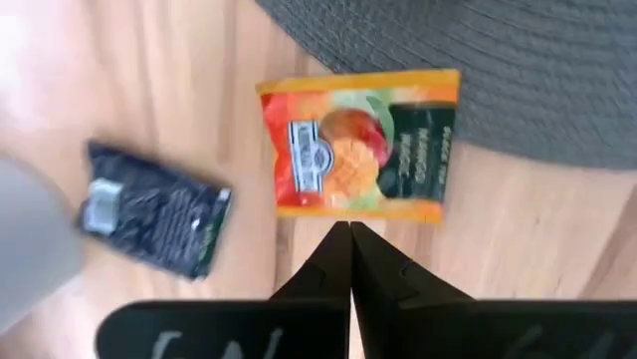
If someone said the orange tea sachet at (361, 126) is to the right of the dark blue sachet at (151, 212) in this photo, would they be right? Yes
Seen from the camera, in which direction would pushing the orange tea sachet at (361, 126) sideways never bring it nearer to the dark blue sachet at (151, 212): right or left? Right
